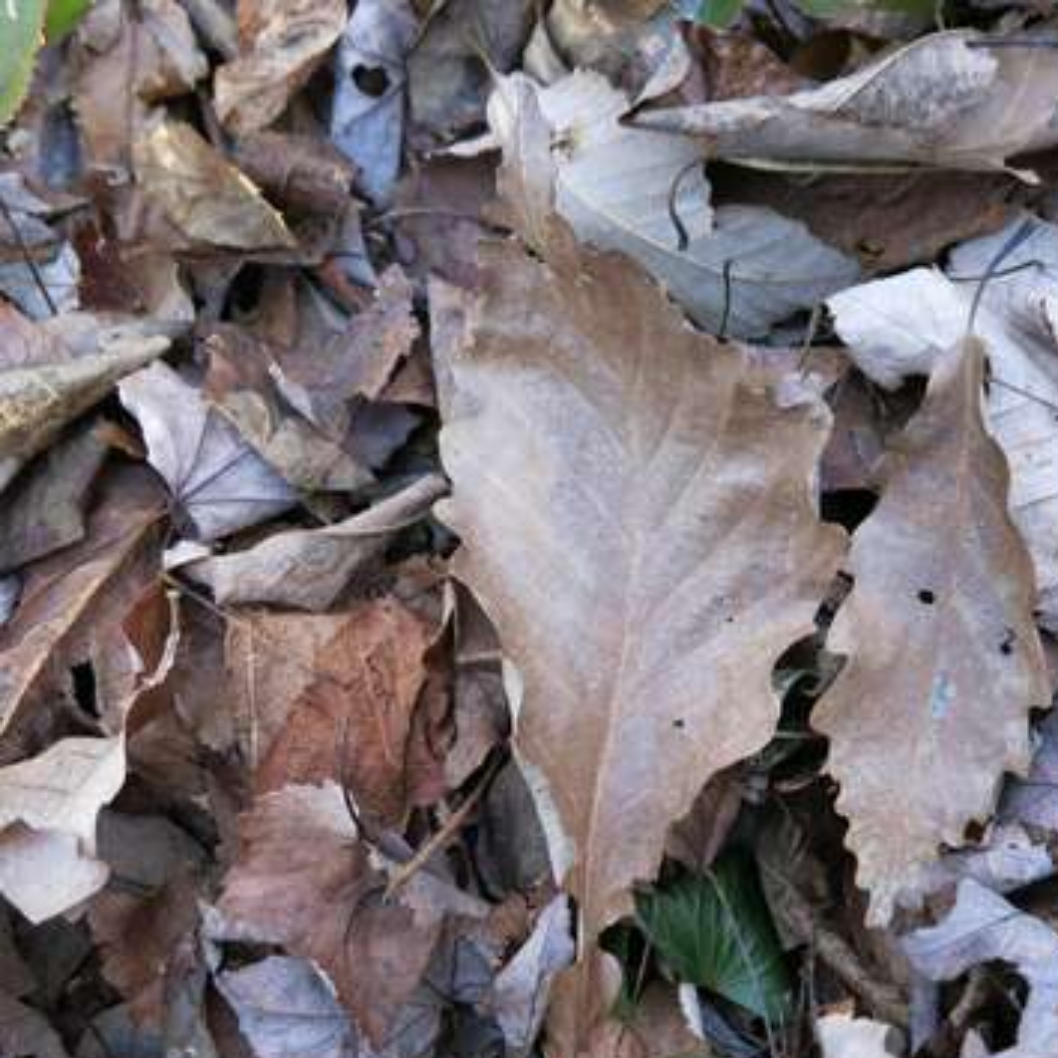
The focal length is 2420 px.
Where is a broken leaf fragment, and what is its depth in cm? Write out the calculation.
Pixel: (626, 551)
Opposite edges: (584, 252), (602, 1017)
Apparent span = sqrt((602 - 584)**2 + (1017 - 252)**2) = 765 px
Physical span ~ 16.0 cm
Depth = focal length * physical span / apparent span = 2420 * 16.0 / 765 = 50.6 cm
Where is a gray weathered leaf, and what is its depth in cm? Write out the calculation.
Pixel: (933, 647)
Opposite edges: (880, 922), (969, 342)
Apparent span = sqrt((969 - 880)**2 + (922 - 342)**2) = 587 px
Physical span ~ 12.1 cm
Depth = focal length * physical span / apparent span = 2420 * 12.1 / 587 = 49.9 cm
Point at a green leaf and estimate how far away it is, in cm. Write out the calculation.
Pixel: (718, 936)
Opposite edges: (670, 886), (784, 1011)
Apparent span = sqrt((784 - 670)**2 + (1011 - 886)**2) = 169 px
Physical span ~ 3.6 cm
Depth = focal length * physical span / apparent span = 2420 * 3.6 / 169 = 51.6 cm
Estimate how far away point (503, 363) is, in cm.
50.9
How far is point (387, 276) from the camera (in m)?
0.57
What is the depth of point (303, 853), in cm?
51.5
